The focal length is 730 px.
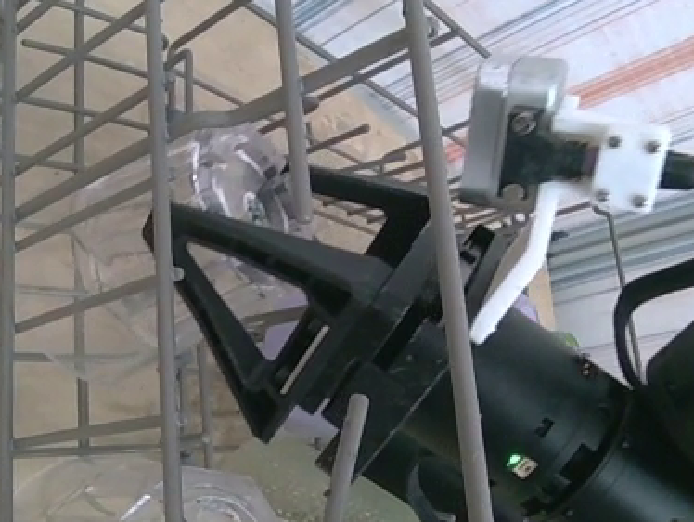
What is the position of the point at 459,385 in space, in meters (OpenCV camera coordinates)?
(0.022, 0.025, 0.146)

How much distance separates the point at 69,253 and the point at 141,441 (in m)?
0.104

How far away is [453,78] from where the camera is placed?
0.717m

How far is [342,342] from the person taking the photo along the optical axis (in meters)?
0.198

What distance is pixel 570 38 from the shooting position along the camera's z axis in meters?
0.676

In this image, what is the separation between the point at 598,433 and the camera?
8.82 inches

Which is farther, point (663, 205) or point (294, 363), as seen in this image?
point (663, 205)

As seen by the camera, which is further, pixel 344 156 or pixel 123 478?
pixel 344 156

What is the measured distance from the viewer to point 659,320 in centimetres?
94.0

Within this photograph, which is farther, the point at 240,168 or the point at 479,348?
the point at 240,168

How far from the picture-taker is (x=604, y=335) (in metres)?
0.975

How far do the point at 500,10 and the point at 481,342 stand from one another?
0.493 metres

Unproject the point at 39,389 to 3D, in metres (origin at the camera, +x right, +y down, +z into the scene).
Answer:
(-0.144, 0.060, 0.326)

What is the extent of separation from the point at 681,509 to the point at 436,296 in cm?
9.9

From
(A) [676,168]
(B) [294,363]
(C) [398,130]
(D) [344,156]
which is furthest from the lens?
(C) [398,130]

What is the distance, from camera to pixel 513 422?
223 mm

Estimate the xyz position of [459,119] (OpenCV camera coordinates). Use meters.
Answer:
(0.115, -0.145, 0.774)

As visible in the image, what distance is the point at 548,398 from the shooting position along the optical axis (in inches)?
8.82

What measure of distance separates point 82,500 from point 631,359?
0.187 meters

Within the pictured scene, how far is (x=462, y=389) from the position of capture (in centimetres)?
14.5

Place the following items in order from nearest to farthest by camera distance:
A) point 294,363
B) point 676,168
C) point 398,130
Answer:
1. point 676,168
2. point 294,363
3. point 398,130

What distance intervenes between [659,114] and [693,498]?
642 mm

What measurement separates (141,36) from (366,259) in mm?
309
